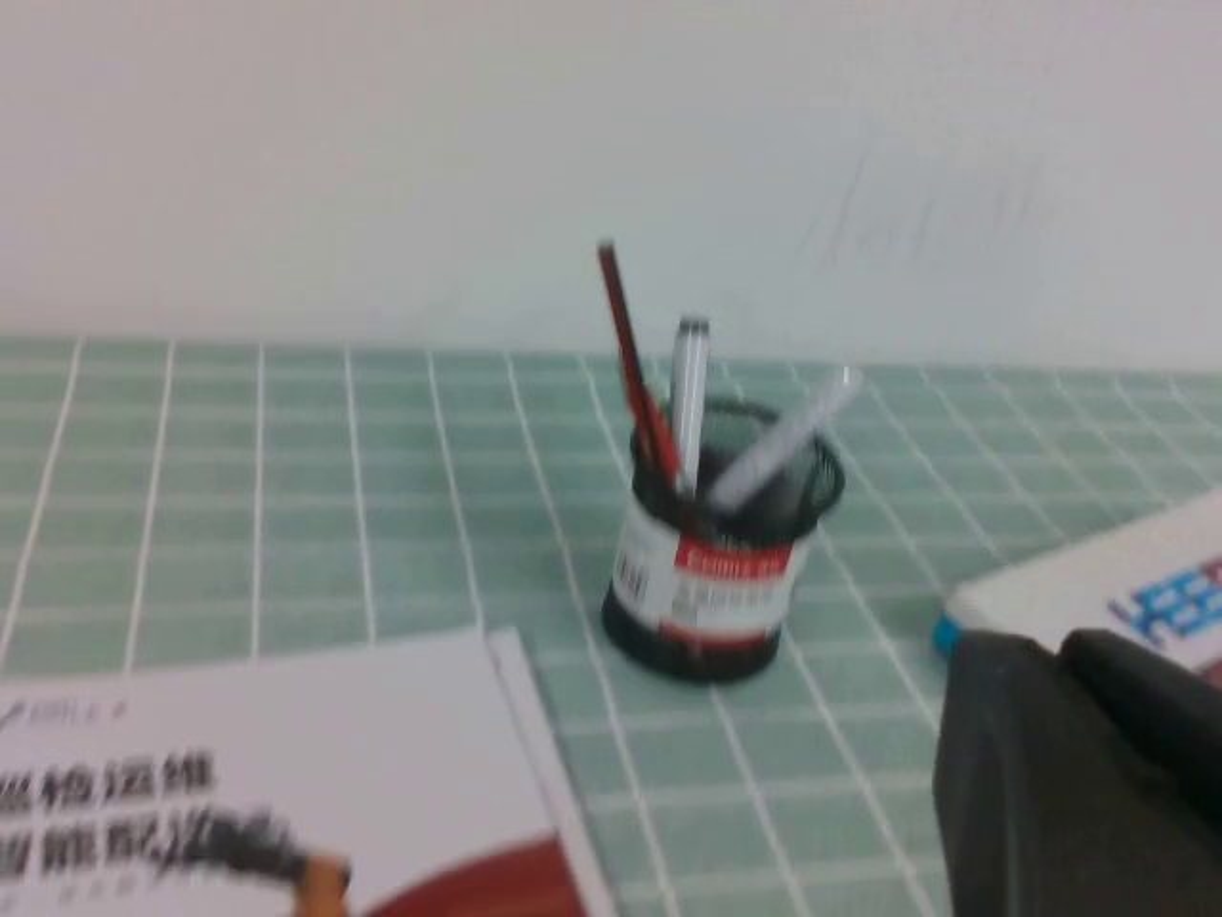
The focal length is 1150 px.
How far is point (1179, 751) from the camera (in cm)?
7.7
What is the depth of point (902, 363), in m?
0.78
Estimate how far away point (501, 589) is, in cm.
52.9
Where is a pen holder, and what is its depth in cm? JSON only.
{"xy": [697, 600], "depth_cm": 47.0}
